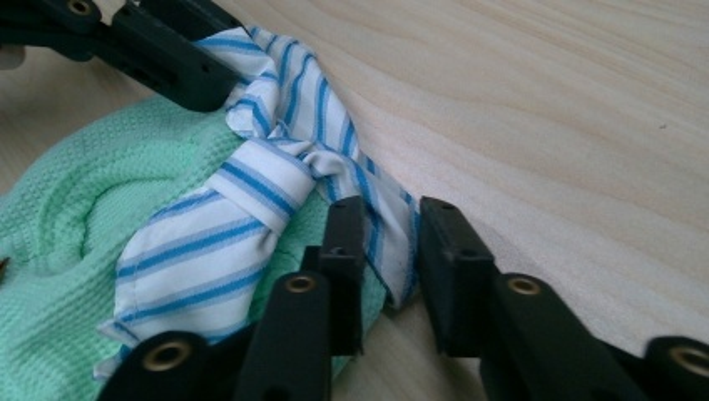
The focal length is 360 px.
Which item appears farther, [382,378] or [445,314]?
[382,378]

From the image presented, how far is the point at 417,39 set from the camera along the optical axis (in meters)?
0.154

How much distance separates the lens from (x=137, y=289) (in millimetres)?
83

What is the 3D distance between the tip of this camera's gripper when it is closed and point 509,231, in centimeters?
4.0

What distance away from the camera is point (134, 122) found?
14.5cm

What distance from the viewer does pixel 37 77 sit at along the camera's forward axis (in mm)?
202

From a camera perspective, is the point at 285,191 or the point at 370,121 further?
the point at 370,121

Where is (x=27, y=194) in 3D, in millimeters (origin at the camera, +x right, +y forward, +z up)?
(-123, 136, 2)

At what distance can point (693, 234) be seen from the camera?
10.2 cm

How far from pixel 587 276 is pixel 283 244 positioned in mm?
86

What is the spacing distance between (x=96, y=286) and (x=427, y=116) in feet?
0.379

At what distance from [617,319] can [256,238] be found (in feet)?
0.326

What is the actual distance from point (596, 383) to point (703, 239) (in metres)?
0.088

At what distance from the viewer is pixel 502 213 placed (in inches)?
4.55

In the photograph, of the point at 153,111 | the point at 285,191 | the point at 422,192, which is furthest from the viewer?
the point at 153,111

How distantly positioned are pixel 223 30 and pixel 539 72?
11.8 cm

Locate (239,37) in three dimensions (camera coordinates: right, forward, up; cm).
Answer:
(-4.1, 13.1, 5.9)

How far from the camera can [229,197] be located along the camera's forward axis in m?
0.098

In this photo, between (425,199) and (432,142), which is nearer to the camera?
(425,199)

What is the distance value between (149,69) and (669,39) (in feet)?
0.602

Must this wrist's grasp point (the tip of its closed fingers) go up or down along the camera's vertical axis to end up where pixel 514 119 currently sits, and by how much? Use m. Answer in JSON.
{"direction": "up", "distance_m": 0.035}

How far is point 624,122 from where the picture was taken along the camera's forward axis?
0.393ft

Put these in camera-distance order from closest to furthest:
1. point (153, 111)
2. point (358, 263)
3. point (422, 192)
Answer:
point (358, 263), point (422, 192), point (153, 111)

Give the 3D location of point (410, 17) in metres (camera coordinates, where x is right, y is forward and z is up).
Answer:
(0.025, 0.160, 0.081)

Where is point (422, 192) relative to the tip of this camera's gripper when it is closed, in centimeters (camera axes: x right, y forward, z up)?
(1.4, 1.2, 0.9)

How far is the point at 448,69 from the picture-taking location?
14.4 centimetres

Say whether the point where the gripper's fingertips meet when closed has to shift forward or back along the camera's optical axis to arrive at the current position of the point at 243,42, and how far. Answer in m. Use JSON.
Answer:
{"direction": "forward", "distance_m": 0.019}
